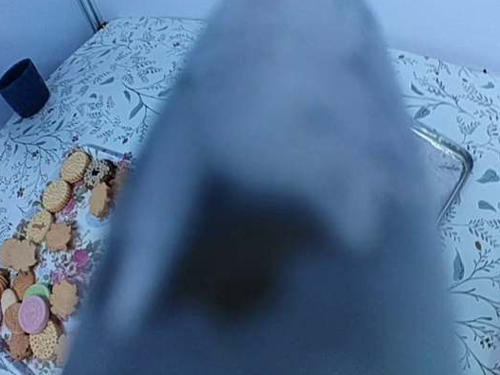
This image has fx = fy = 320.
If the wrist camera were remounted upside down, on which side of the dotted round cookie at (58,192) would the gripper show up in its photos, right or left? left
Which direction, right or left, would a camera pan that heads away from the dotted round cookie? right
